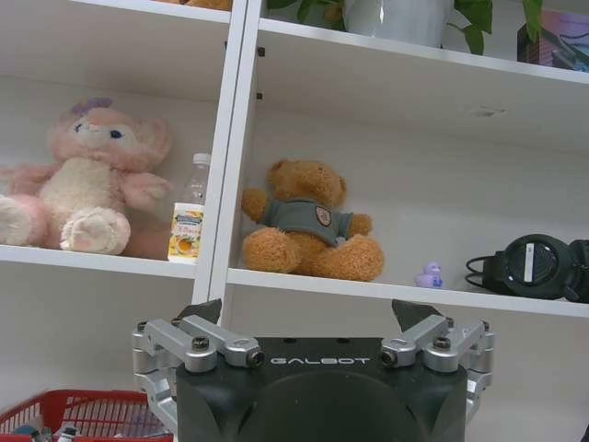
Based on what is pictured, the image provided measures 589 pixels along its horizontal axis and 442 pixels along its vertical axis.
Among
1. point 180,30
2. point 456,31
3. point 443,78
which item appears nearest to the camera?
point 180,30

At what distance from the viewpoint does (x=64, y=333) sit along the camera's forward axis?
2.091 feet

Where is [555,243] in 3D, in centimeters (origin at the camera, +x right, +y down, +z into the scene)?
(39.1, 2.9, 52.6)

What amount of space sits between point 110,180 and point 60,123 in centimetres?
14.9

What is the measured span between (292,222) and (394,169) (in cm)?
28.9

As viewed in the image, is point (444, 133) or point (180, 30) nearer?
point (180, 30)

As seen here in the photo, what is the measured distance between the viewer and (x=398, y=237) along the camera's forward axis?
722mm

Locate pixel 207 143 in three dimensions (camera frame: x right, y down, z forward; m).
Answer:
(-0.161, -0.159, 0.708)

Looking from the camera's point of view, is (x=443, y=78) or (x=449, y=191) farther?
(x=449, y=191)

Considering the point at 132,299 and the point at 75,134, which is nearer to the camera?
the point at 75,134

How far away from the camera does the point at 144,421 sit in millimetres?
610

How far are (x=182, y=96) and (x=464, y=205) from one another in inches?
24.09

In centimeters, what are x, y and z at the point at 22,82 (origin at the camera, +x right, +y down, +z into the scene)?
(-51.5, -27.3, 69.0)

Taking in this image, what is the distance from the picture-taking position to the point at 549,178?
0.773 m

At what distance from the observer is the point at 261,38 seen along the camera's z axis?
51.2cm

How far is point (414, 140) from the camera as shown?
0.752m

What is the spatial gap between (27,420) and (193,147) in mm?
518

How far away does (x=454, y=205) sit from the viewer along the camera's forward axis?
743 mm

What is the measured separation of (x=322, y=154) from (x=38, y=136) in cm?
54.7

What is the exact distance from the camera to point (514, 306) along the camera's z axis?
47.8 centimetres

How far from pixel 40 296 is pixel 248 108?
1.663ft

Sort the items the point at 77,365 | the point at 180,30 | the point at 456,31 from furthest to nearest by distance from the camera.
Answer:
the point at 456,31, the point at 77,365, the point at 180,30

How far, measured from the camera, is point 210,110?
2.351 feet
